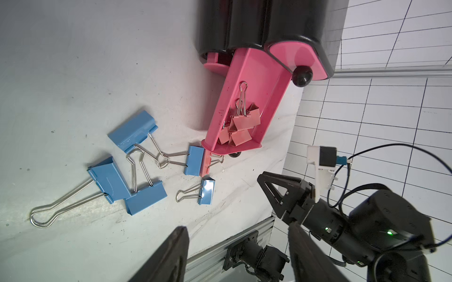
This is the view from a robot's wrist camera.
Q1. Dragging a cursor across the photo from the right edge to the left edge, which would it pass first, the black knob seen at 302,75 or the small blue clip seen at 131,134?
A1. The black knob.

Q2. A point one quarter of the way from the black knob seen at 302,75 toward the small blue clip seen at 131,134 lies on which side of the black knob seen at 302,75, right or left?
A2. Left.

